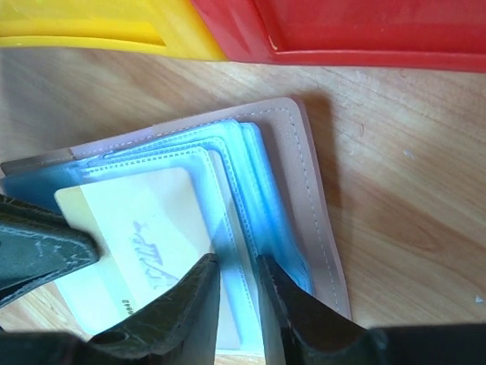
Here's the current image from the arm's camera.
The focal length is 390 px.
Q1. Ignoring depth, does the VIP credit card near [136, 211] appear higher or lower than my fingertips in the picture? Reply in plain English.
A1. In the picture, the VIP credit card near [136, 211] appears higher than the fingertips.

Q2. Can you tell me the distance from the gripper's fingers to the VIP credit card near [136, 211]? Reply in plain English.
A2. 1.6 inches away.

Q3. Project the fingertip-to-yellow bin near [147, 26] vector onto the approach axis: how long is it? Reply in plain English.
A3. 1.0 inches.

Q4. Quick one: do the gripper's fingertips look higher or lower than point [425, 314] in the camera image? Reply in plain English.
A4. In the camera image, the gripper's fingertips appear higher than point [425, 314].

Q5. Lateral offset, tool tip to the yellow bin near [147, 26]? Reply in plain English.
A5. 0.8 inches to the left, more or less.

